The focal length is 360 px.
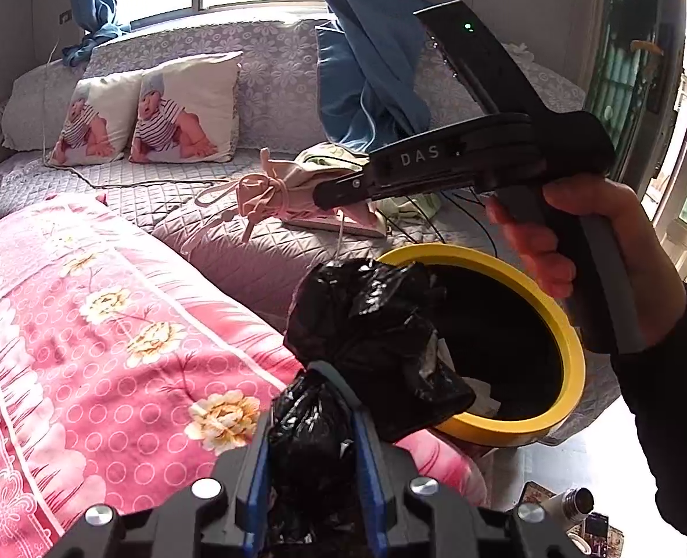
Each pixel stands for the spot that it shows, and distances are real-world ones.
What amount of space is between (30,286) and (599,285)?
494 mm

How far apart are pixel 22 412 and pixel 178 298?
0.569ft

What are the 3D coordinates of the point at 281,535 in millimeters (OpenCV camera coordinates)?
(-18, 77, 87)

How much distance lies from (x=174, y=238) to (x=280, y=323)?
0.27 metres

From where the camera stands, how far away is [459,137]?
15.3cm

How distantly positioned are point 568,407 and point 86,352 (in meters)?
0.44

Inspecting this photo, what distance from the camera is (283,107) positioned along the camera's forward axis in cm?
104.0

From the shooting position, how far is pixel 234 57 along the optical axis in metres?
0.93

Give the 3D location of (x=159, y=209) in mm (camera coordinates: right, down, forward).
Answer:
(-401, -167, 709)

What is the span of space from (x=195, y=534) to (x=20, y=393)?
0.28 meters

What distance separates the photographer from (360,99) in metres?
0.87

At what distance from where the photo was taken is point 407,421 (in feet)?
0.42

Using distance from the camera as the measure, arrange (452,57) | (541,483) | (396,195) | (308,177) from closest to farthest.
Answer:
(452,57)
(396,195)
(308,177)
(541,483)

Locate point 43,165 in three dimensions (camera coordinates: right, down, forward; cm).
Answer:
(-121.0, -54.1, 104.2)

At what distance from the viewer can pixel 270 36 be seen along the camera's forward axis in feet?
3.29

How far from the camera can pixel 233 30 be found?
1.01 meters

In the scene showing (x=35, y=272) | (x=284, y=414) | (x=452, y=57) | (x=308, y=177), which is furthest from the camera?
(x=35, y=272)

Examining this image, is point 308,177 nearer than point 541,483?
Yes

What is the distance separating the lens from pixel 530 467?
766 mm

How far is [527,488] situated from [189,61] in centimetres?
142.9

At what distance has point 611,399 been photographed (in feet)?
1.83

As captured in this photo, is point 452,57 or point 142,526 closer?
point 142,526
